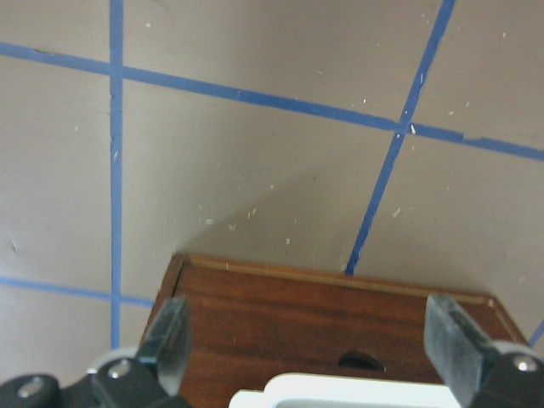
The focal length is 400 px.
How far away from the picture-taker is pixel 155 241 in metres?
0.395

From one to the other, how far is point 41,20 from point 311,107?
0.216 meters

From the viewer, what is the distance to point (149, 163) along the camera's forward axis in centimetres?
35.4

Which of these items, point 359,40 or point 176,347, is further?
point 359,40

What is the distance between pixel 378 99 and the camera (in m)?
0.327

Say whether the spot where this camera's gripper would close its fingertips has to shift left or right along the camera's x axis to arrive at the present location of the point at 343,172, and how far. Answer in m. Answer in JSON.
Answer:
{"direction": "right", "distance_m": 0.047}

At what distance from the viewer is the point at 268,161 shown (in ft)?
1.162

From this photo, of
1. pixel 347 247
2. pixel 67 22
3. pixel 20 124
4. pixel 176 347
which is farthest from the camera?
pixel 347 247

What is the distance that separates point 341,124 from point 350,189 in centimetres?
6.3

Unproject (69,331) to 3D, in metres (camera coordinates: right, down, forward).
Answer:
(-0.241, 0.148, 0.455)

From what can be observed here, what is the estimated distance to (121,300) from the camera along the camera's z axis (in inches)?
16.99

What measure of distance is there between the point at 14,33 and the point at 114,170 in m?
0.127

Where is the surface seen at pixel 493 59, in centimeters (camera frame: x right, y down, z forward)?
(16.9, -11.3, 31.2)

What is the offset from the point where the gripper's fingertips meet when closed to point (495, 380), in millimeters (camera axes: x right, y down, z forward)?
(36, 0, -72)

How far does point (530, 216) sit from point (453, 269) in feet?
0.293

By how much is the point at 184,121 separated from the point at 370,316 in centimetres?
24.8

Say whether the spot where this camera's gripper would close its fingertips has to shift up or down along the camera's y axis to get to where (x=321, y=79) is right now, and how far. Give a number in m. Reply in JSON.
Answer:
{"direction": "up", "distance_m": 0.138}

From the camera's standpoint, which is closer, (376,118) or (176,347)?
(176,347)

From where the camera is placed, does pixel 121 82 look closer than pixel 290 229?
Yes

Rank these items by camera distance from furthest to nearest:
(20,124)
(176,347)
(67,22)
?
(20,124) → (67,22) → (176,347)

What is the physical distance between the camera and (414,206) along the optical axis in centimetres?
37.7

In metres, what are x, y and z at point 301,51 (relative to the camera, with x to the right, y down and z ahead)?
(0.017, -0.118, 0.309)

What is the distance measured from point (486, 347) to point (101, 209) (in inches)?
13.89

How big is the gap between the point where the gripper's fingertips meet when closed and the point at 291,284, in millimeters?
238

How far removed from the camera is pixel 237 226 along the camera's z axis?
38.7 centimetres

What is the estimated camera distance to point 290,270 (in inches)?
15.94

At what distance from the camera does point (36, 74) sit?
31.6 centimetres
